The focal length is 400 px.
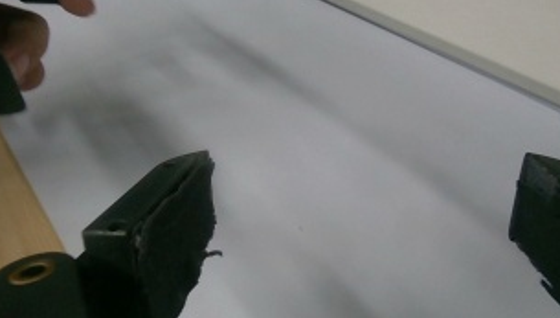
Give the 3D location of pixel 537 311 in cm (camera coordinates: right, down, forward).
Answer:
(9.9, 5.9, 14.4)

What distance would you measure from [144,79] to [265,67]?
8.9 cm

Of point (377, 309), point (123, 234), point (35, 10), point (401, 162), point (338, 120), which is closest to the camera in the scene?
point (123, 234)

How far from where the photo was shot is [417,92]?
223 mm

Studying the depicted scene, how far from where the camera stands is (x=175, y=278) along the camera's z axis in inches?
2.96

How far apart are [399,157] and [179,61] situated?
177 mm

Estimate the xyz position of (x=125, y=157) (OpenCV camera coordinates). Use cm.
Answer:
(-9.1, -0.1, 25.0)

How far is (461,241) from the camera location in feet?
0.547

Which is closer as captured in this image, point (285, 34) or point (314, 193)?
point (314, 193)

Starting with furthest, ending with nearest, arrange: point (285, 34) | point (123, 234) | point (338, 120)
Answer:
point (285, 34) > point (338, 120) > point (123, 234)

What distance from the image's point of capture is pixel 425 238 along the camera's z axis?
0.565ft

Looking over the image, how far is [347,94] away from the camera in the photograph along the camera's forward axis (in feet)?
0.772

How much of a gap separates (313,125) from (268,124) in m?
0.027

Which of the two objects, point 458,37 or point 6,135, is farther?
point 6,135

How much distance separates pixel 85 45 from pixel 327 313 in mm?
292

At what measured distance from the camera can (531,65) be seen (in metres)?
0.198

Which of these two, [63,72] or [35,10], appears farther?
[35,10]

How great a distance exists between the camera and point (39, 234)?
254 mm

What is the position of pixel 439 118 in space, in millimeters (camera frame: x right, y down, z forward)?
(87, -22, 208)

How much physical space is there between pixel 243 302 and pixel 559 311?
0.418 ft

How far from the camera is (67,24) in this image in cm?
36.5

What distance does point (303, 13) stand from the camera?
29.5cm

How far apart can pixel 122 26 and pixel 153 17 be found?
0.089 feet
